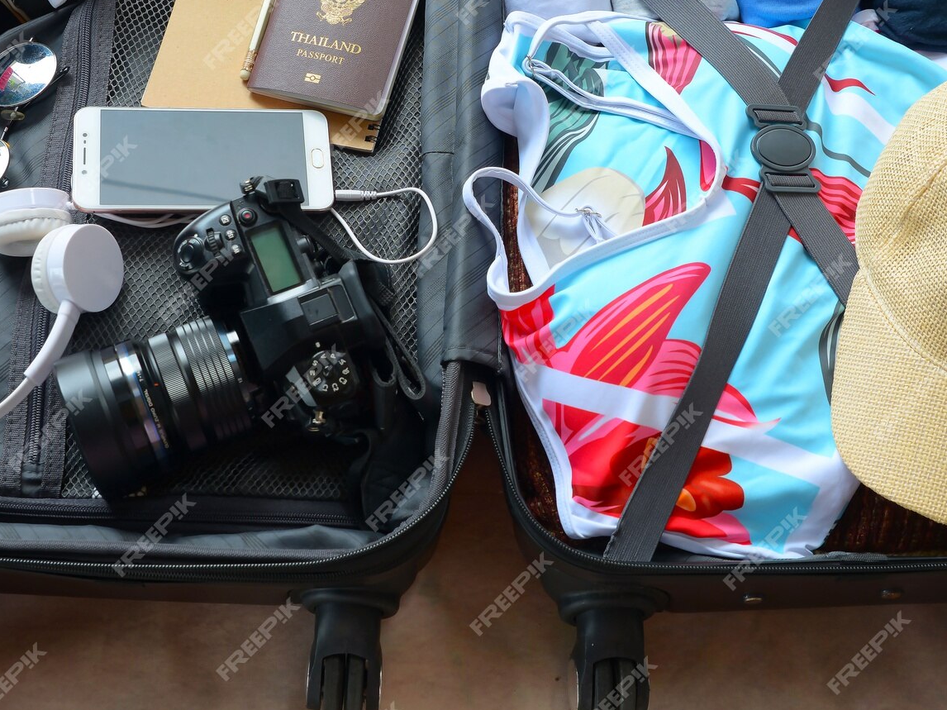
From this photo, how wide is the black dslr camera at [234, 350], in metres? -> Close to 0.140 metres.
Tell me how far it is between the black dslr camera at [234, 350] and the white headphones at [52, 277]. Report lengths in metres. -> About 0.118 metres, straight-line.
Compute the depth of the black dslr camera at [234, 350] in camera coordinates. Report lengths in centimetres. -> Depth: 82.9 centimetres.
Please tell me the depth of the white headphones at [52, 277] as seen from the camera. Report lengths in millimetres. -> I'd say 836 millimetres.
